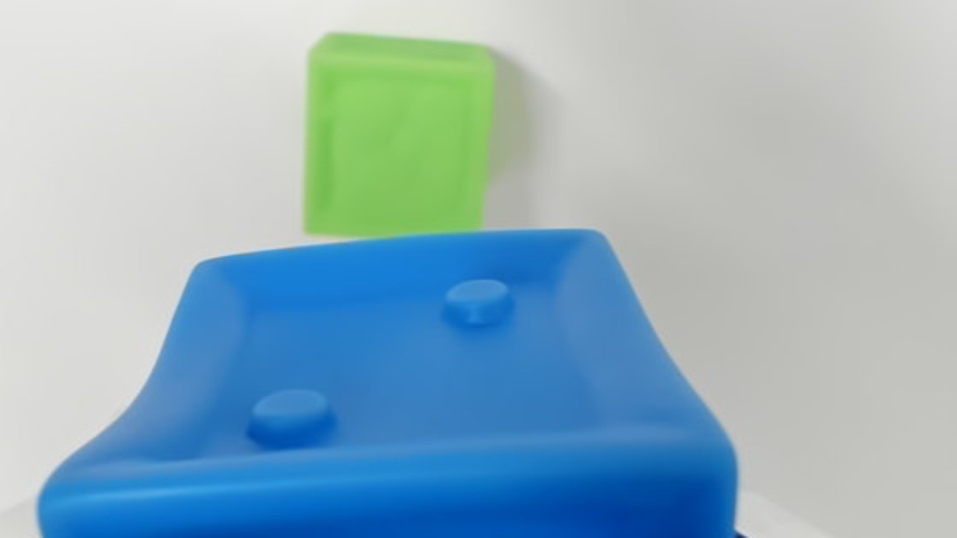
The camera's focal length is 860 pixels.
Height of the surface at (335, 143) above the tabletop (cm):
4.7
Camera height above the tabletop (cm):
29.6
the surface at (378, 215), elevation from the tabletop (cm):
4.7
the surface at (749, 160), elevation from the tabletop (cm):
0.0
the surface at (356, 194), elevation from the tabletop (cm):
4.7
